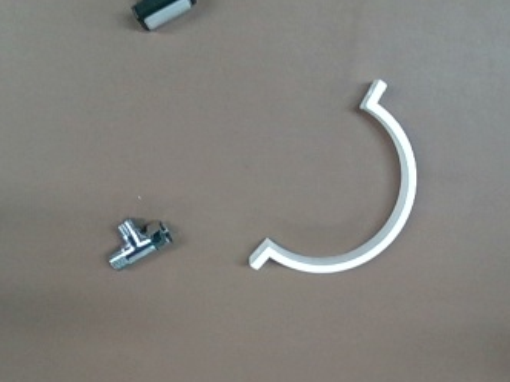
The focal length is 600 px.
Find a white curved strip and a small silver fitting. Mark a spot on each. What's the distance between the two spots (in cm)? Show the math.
White curved strip: pixel (320, 266), depth: about 53.5 cm
Small silver fitting: pixel (143, 237), depth: about 52.6 cm
Offset in the image plane: about 15.9 cm
Depth offset = 53.5 - 52.6 = 0.9 cm
Distance = sqrt(offset in the image plane^2 + depth offset^2) = sqrt(15.9^2 + 0.9^2) = 15.9 cm
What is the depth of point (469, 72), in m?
0.52
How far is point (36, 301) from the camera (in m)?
0.55
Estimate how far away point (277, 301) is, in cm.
55.9
